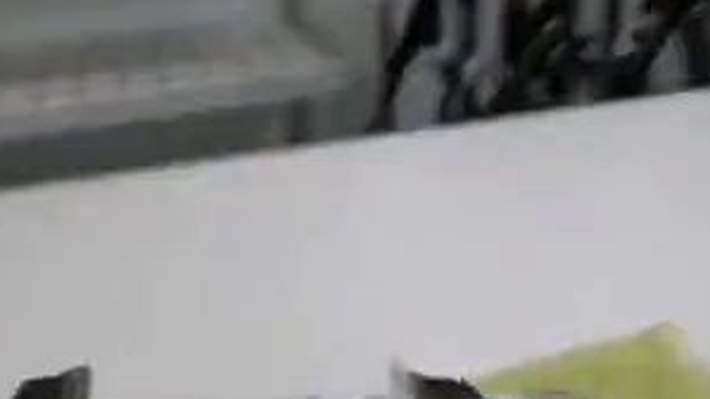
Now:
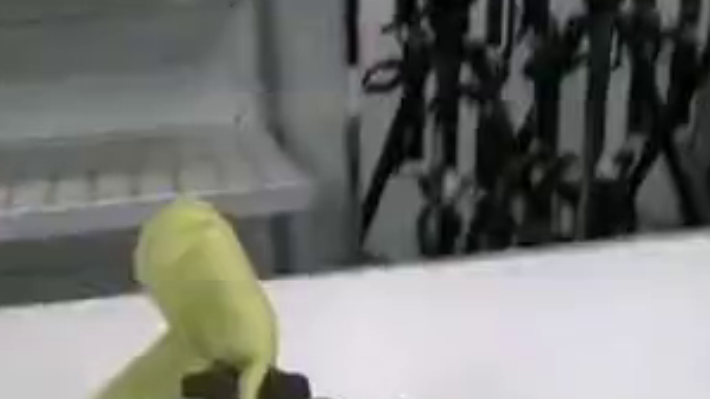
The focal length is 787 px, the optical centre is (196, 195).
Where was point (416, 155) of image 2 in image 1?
[432, 41]
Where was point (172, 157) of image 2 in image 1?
[189, 50]
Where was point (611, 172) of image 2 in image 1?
[628, 48]
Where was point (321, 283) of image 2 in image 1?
[378, 151]
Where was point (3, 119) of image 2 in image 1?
[18, 19]
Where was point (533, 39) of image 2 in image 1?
out of view
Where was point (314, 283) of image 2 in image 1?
[371, 151]
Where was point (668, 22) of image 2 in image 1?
out of view
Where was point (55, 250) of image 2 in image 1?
[77, 149]
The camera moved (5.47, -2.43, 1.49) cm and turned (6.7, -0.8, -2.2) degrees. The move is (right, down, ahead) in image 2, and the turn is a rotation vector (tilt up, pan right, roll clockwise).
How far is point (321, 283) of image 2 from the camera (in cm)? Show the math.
Same point in image 1: (378, 151)
Lens distortion: small
With the camera's turn undone = (378, 151) rotated by (-6.7, 0.8, 2.2) degrees = (390, 250)
Shift in x = 390 - 321 = 69 px
Pixels from centre = 390 - 196 = 194 px
Depth = (focal length * move right - pixels from centre * move ahead) / shift = (787 * 5.47 - 194 * 1.49) / 69 = (4304.89 - 289.06) / 69 = 4015.83 / 69 = 58.2 cm
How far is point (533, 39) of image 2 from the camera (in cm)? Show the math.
Same point in image 1: out of view, so can't triangulate
Depth: about 118.7 cm
